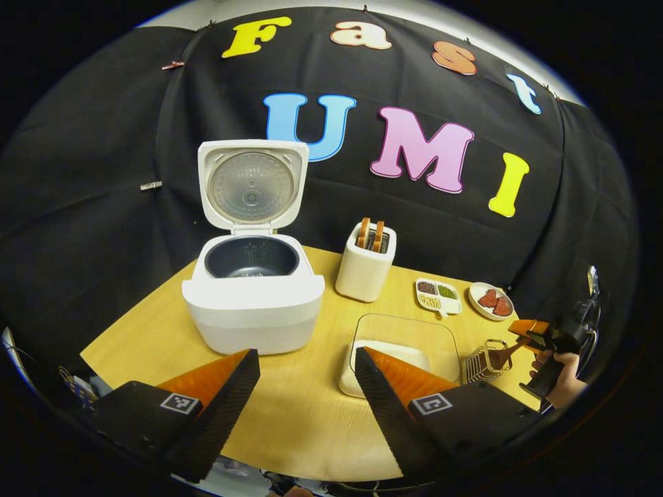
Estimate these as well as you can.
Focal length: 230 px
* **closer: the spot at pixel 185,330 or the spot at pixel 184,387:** The spot at pixel 184,387.
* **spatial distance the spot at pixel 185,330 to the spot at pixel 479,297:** 0.904 metres.
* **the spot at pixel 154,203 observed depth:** 0.725 metres.
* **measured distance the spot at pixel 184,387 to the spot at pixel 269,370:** 0.338 metres.
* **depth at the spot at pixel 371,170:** 0.716 metres.
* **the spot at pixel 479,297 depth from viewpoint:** 0.649 metres.
